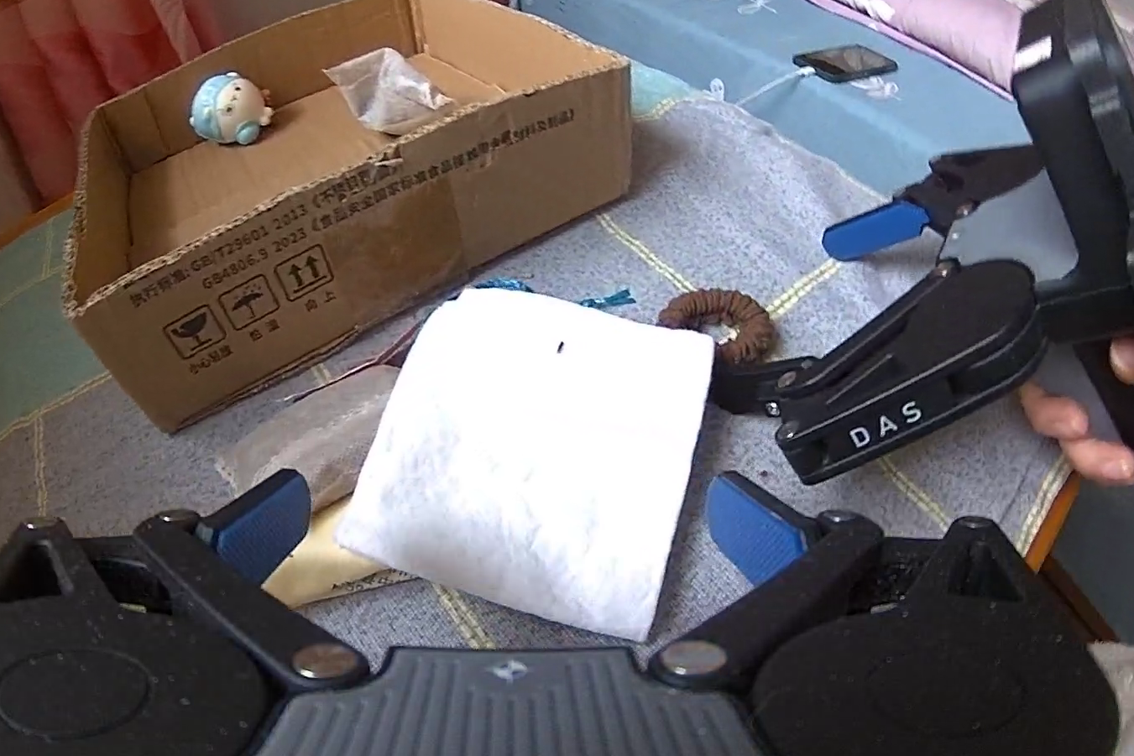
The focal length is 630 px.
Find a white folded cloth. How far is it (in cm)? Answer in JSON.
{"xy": [540, 460], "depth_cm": 18.5}
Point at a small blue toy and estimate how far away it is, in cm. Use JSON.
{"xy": [227, 108], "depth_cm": 34.8}
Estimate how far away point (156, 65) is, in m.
0.686
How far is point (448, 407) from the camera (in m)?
0.194
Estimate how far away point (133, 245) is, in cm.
30.5
